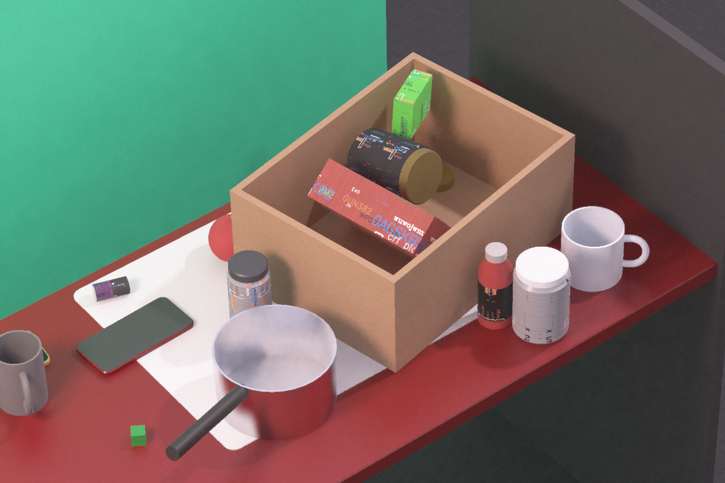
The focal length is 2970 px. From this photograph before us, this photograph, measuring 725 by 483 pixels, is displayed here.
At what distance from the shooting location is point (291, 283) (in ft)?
13.67

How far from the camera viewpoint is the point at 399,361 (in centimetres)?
410.5

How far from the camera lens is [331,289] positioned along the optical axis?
410.9 centimetres

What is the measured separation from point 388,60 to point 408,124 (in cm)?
145.0

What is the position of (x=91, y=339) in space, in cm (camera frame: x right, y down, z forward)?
(-38.1, 13.7, 416.2)

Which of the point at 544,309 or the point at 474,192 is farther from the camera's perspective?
the point at 474,192

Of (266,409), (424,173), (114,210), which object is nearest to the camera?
(266,409)

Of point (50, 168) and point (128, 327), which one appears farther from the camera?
point (50, 168)

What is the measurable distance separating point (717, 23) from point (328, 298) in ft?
6.19

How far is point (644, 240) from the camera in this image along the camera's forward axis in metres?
4.21

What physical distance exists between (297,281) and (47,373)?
37.1 cm

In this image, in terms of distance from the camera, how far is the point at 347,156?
4330 millimetres

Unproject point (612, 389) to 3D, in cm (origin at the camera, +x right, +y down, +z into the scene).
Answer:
(39.4, 23.3, 466.9)

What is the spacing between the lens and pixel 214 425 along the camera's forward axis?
3907 mm

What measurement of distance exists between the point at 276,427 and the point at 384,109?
0.58 m

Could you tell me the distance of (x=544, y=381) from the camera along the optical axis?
4.83 meters

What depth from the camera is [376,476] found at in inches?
193.12

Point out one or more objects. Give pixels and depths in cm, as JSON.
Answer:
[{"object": "jar", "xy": [248, 281], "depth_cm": 408.6}, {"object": "phone", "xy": [134, 336], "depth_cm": 416.5}]
